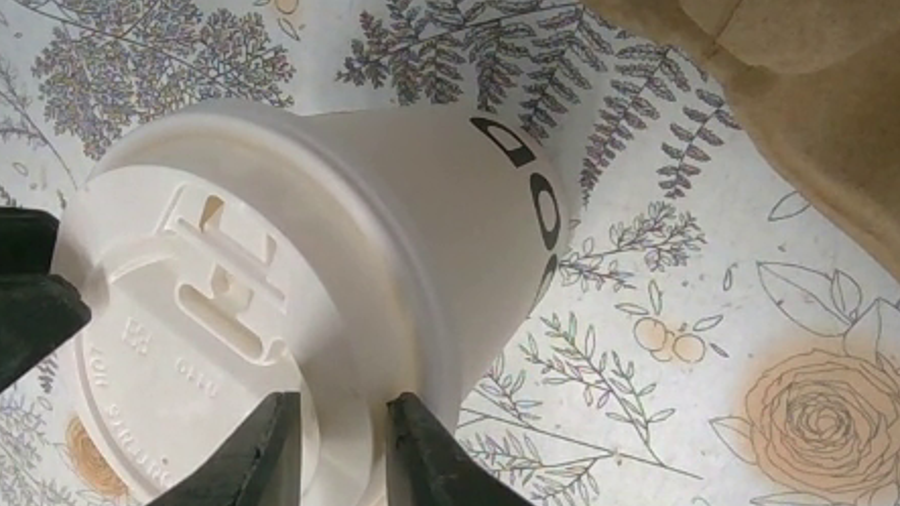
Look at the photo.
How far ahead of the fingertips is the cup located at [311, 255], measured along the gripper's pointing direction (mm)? 12 millimeters.
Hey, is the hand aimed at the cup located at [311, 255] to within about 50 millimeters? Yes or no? Yes.
